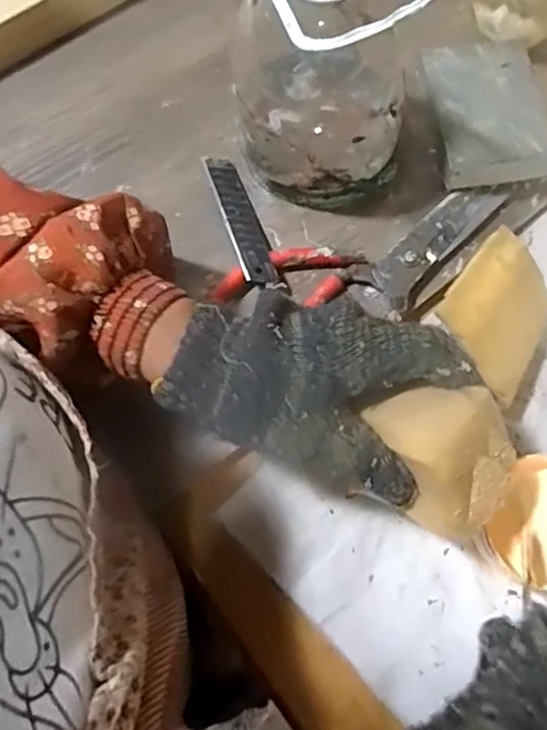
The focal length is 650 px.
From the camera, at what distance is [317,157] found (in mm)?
352

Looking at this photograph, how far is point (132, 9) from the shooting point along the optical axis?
1.480 feet

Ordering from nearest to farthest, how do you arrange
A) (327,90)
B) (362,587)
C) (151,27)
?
(327,90)
(362,587)
(151,27)

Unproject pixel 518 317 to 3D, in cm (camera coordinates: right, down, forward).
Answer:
(13.8, -2.7, 34.7)

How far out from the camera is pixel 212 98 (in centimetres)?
42.3

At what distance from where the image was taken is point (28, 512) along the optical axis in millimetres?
227

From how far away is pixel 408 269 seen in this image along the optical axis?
14.84 inches

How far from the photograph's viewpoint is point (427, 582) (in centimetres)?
35.4

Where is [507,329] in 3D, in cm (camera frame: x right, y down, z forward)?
(13.0, -2.0, 34.3)

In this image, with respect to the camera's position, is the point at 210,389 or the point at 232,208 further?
the point at 232,208

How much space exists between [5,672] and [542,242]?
1.163ft

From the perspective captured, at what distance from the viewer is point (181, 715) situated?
36.6cm

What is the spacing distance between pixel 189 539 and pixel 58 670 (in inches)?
6.22

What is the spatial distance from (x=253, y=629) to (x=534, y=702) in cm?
19.5

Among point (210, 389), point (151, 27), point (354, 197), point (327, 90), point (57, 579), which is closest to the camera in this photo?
point (57, 579)

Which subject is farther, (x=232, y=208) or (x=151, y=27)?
(x=151, y=27)

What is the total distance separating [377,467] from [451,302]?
0.340 ft

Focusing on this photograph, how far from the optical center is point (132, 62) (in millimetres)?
441

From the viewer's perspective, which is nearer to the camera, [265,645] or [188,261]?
[265,645]

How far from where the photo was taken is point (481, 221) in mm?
385

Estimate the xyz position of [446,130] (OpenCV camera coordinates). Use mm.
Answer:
(105, -142, 373)

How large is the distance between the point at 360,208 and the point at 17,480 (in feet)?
0.860
